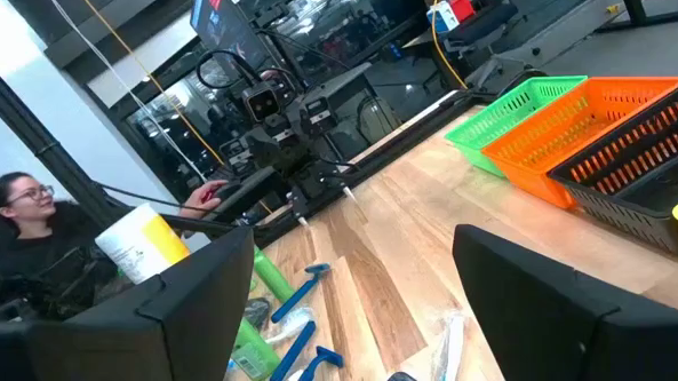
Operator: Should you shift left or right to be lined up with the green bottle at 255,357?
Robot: left
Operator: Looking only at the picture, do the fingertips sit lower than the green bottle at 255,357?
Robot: no
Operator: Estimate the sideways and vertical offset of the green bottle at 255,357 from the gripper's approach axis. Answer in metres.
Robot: left by 0.087, down by 0.272
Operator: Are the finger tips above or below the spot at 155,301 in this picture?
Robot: above
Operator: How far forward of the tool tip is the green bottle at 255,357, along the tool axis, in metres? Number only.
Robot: 0.209
